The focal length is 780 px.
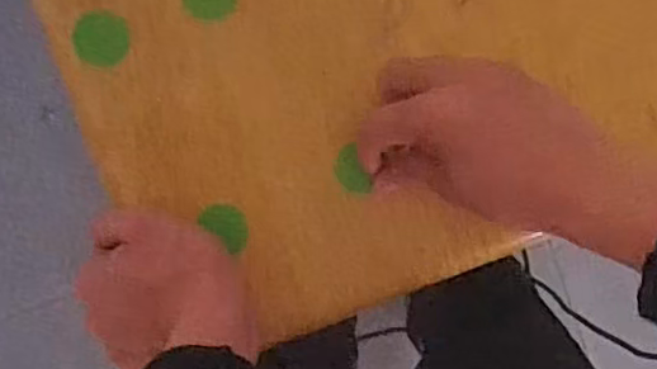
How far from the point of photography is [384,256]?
0.43m

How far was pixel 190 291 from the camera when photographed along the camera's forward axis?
1.215ft

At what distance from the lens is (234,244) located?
16.64 inches

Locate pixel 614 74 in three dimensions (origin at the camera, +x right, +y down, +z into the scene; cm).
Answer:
(16.1, -6.2, 44.0)

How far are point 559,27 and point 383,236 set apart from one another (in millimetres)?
153

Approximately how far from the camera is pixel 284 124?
16.49 inches

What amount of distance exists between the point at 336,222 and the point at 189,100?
103 millimetres

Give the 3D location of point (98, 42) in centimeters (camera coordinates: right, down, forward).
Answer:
(-11.9, -7.3, 40.3)

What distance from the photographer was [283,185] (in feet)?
1.38

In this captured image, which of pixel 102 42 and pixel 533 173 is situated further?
pixel 102 42

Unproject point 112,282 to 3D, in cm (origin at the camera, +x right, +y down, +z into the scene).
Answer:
(-11.1, 5.0, 39.8)

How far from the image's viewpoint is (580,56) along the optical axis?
43.8 cm

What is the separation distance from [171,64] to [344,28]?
9.4 centimetres

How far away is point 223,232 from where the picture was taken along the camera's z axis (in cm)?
42.0

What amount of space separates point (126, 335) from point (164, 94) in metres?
0.13

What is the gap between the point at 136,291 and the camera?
0.39 meters

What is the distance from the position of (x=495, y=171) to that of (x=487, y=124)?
21 millimetres

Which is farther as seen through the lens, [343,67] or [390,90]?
[343,67]

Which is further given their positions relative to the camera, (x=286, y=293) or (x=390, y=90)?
(x=286, y=293)

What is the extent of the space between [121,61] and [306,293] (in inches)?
6.23

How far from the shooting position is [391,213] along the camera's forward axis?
43.0 cm
